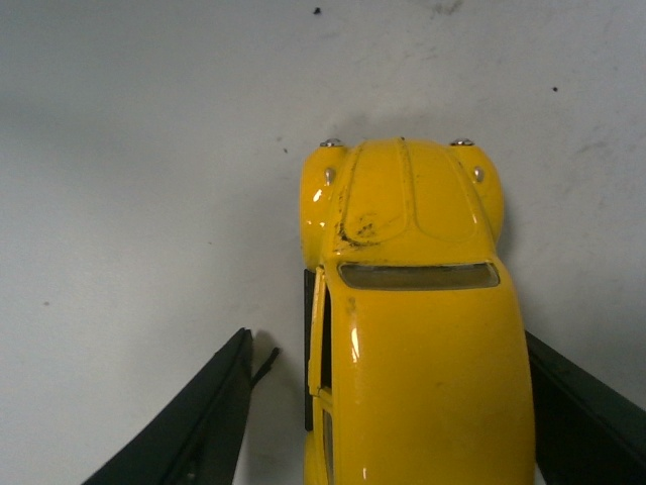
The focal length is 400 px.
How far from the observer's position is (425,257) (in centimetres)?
8.5

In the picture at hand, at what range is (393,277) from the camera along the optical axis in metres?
0.08

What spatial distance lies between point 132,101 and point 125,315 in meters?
0.06

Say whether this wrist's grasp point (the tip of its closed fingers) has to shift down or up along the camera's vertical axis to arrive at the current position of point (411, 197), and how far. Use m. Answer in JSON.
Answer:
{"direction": "up", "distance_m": 0.033}

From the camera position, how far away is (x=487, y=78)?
0.12 m

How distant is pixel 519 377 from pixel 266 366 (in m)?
0.06

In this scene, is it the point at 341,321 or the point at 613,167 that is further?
the point at 613,167

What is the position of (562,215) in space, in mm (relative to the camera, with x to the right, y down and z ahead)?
(69, -9, 115)

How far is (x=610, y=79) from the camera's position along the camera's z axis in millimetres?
122

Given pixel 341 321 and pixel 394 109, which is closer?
pixel 341 321

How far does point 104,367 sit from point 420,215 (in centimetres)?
8.8

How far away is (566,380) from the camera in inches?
2.89

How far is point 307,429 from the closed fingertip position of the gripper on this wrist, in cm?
2.6

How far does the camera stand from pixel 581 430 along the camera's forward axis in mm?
67

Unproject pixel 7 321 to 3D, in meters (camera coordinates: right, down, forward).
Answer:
(-0.084, 0.020, 0.106)

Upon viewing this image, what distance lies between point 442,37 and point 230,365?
0.12 m

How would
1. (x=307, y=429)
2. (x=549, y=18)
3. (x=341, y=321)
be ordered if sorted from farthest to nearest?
(x=549, y=18)
(x=307, y=429)
(x=341, y=321)

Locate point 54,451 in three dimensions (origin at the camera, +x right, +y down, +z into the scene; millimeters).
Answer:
(-68, 51, 100)

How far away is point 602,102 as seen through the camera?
0.397ft

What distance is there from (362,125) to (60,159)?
0.09 m

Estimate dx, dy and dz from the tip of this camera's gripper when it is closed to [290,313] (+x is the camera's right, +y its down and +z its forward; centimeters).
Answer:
(-1.7, -0.5, 0.7)

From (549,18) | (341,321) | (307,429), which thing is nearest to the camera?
(341,321)

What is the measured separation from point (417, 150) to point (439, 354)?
0.155 ft

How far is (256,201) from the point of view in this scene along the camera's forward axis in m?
0.11

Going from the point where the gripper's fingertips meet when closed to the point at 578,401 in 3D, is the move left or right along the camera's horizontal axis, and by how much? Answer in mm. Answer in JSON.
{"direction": "right", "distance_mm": 36}

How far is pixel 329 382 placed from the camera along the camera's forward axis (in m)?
0.09

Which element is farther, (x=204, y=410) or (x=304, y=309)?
(x=304, y=309)
